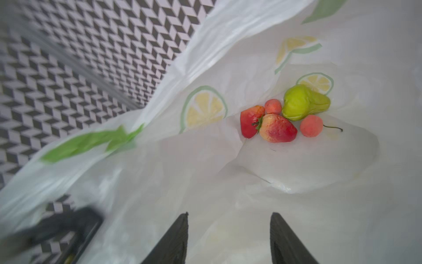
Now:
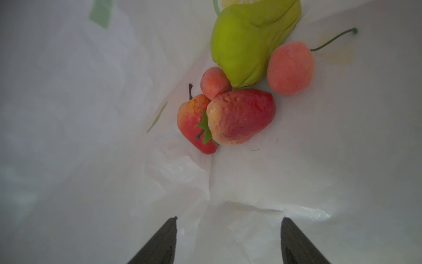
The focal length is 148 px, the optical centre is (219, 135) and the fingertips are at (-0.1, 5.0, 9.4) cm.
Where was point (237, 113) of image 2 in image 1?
[280, 127]
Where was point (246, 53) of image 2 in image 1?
[299, 107]
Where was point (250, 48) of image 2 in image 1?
[302, 106]
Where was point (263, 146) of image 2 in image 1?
[278, 150]
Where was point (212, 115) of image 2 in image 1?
[268, 120]
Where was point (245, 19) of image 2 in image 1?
[307, 96]
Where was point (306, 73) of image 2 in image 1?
[317, 131]
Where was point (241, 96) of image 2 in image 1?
[285, 121]
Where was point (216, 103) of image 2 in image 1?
[273, 116]
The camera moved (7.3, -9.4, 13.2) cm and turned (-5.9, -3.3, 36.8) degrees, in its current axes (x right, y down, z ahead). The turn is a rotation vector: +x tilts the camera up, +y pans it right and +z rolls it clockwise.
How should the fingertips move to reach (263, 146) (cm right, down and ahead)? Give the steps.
Same point in image 1: (278, 150)
Lens distortion: small
Corrected for the turn = (278, 150) rotated by (5.9, 3.3, -36.8) degrees = (280, 94)
Parallax in y = 94 − 146 = -52 px
Pixels from centre = 94 − 135 = -41 px
Depth = (focal length × move down − pixels from centre × move ahead) ÷ parallax = (148 × (-9.4) − (-41) × 13.2) ÷ (-52) = (-1391.2 − (-541.2)) ÷ (-52) = -850 ÷ (-52) = 16.3 cm
Right of the camera = (x − centre x) × depth ÷ focal length = (263 − 219) × 16.3 ÷ 148 = 4.8 cm
Down from the camera = (y − centre y) × depth ÷ focal length = (146 − 135) × 16.3 ÷ 148 = 1.2 cm
Offset = (right, down, depth) − fingertips = (4.8, 1.2, 16.3) − (-0.1, 5.0, 9.4) = (4.9, -3.8, 6.9) cm
Between the fingers? no
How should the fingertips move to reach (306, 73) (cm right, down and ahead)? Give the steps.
Same point in image 1: (317, 131)
Lens distortion: small, but non-square pixels can throw off triangulation
Estimated depth ≈ 11.2 cm
Right of the camera ≈ 6.6 cm
Down from the camera ≈ -4.4 cm
Offset = (right, down, depth) − fingertips = (6.6, -4.4, 11.2) − (-0.1, 5.0, 9.4) = (6.7, -9.4, 1.8) cm
Between the fingers? no
